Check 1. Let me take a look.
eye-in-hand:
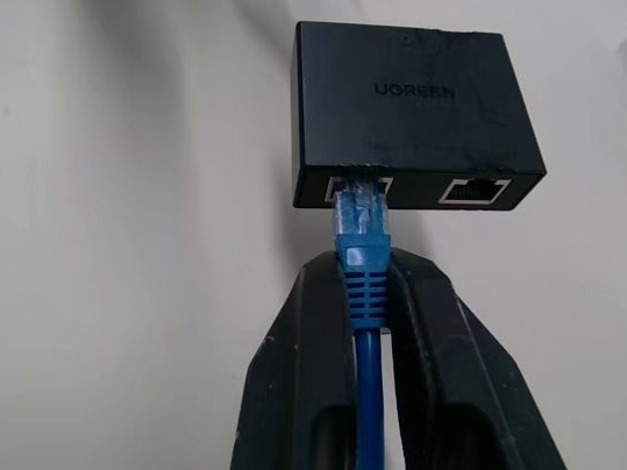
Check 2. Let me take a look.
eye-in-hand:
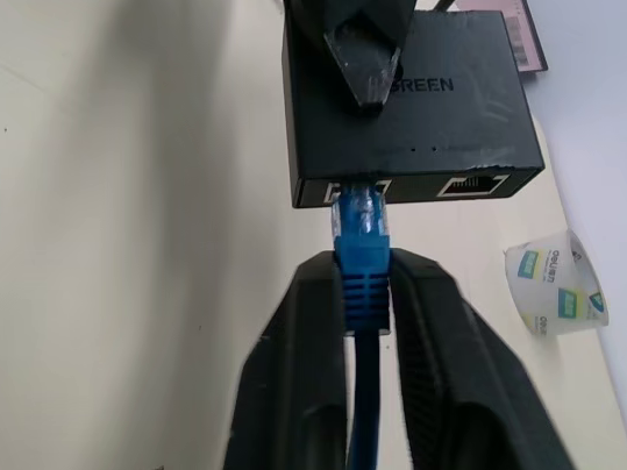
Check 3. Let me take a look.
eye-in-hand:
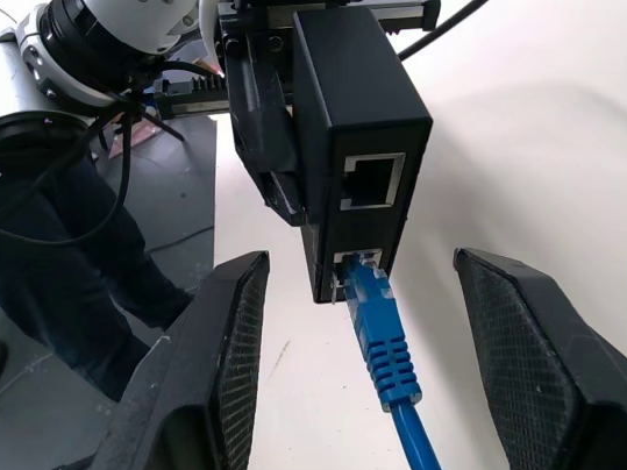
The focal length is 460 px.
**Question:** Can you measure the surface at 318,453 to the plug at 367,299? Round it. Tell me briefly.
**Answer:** ~12 cm

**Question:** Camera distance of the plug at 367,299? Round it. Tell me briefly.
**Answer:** I'd estimate 10 cm.

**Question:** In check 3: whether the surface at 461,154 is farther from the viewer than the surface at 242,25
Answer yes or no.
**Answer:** yes

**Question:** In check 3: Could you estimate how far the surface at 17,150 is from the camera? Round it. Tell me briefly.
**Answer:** Somewhere near 25 cm.

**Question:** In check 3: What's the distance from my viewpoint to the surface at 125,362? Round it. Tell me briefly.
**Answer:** The surface at 125,362 sits about 87 cm away.

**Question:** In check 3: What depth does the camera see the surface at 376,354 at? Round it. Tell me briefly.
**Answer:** 9 cm or so.

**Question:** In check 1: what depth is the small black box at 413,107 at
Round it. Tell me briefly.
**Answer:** Roughly 10 cm.

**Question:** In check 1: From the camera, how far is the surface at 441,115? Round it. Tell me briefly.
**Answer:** Roughly 10 cm from the viewpoint.

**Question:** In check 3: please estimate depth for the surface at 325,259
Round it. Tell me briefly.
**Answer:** Around 11 cm.

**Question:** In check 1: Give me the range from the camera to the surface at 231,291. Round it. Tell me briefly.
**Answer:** Maybe 14 cm.

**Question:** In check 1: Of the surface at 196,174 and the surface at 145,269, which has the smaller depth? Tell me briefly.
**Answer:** The surface at 145,269 is nearer.

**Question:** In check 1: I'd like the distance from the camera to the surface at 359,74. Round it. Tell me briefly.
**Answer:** 11 cm.

